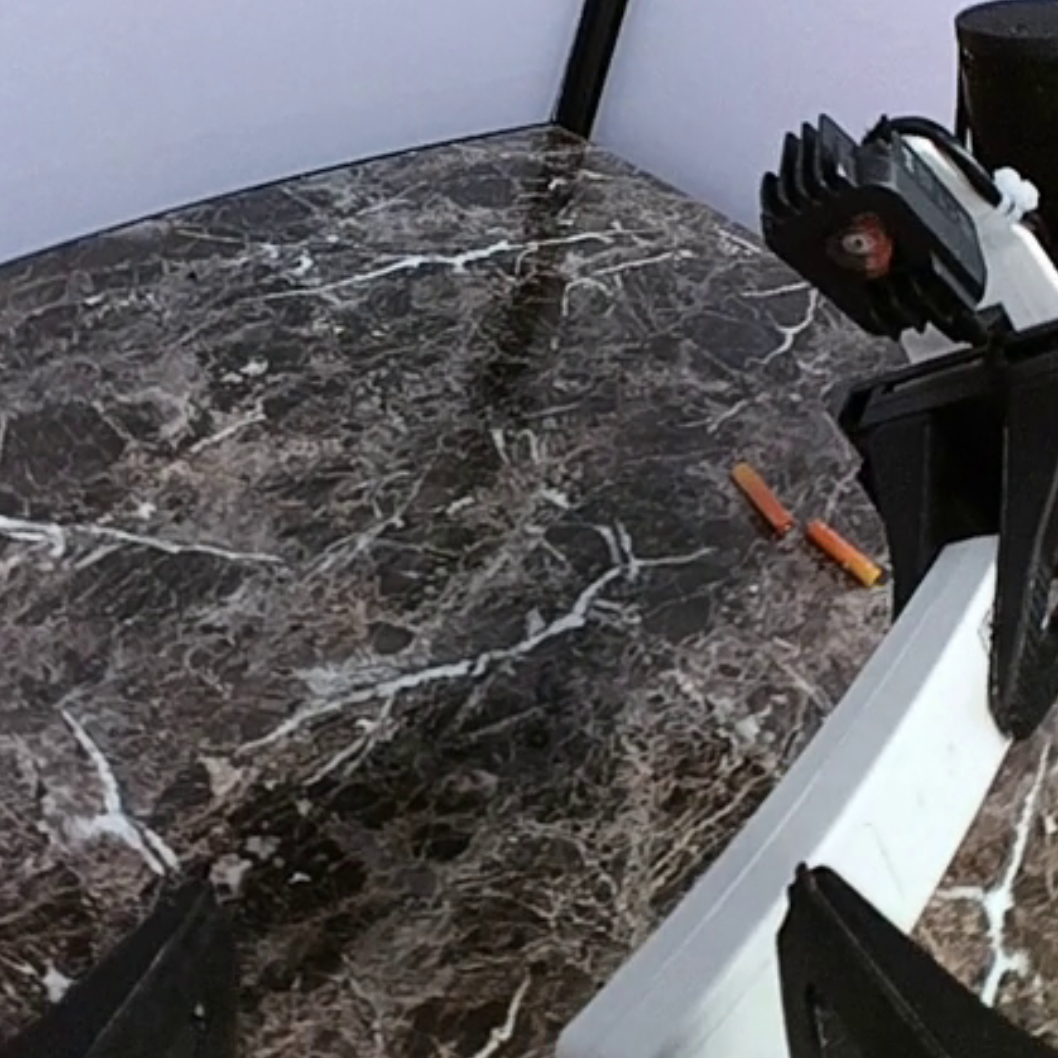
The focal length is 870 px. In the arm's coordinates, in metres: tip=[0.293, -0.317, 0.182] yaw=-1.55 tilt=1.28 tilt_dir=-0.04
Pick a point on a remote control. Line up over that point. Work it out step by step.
Remote control: pixel (890, 728)
Going straight down, the gripper lands: below the picture
Gap right in the picture ≈ 0.071 m
Gap up in the picture ≈ 0.039 m
Picture right, in the arm's axes = (cos(yaw), sin(yaw)) = (cos(-1.55), sin(-1.55)) = (0.021, -1.000)
Picture up, in the arm's axes = (-sin(yaw), cos(yaw)) = (1.000, 0.021)
Move = gap right × picture right + gap up × picture up = 0.071 × (0.021, -1.000) + 0.039 × (1.000, 0.021) = (0.040, -0.070) m
Target = tip + move = (0.293, -0.317) + (0.040, -0.070) = (0.333, -0.387) m
Distance to move = √(0.040² + (-0.070)²) = 0.081 m
Lined up to begin with (within 0.02 m)? 0.081 ≥ 0.02, so no
